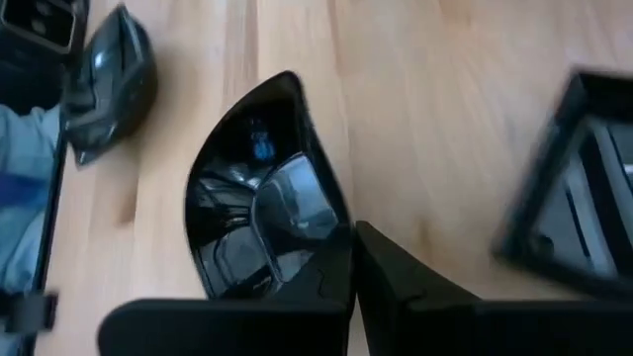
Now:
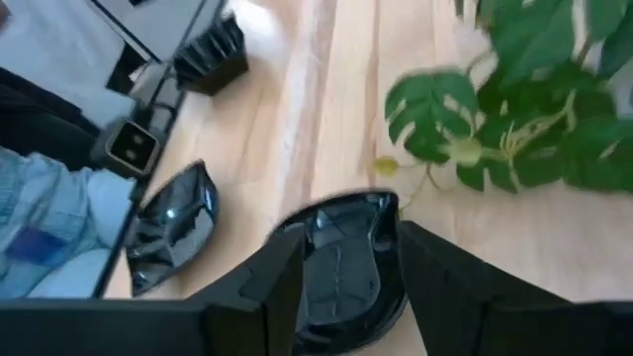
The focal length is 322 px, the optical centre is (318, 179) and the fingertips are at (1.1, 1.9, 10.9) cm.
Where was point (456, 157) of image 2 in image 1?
out of view
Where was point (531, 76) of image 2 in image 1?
out of view
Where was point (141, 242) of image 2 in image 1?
[72, 112]
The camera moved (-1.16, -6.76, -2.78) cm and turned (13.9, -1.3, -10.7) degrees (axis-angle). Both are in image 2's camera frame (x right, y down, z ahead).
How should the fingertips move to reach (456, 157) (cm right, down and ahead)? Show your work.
Same point in image 1: out of view, so can't triangulate
Estimated depth: about 16.0 cm
Right of the camera = (x - centre x) * depth / focal length = (456 - 318) * 16.0 / 322 = 6.9 cm
Down from the camera = (y - centre y) * depth / focal length = (157 - 179) * 16.0 / 322 = -1.1 cm
From the fingertips = (right, down, depth) - fingertips = (6.9, -1.1, 16.0) - (1.1, 1.9, 10.9) = (5.8, -3.0, 5.1) cm
Is that point where the fingertips would close? no
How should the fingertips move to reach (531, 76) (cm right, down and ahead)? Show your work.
Same point in image 1: out of view, so can't triangulate
Estimated depth: about 12.7 cm
Right of the camera = (x - centre x) * depth / focal length = (531 - 318) * 12.7 / 322 = 8.4 cm
Down from the camera = (y - centre y) * depth / focal length = (76 - 179) * 12.7 / 322 = -4.1 cm
From the fingertips = (right, down, depth) - fingertips = (8.4, -4.1, 12.7) - (1.1, 1.9, 10.9) = (7.3, -6.0, 1.8) cm
Is that point where the fingertips would close? no
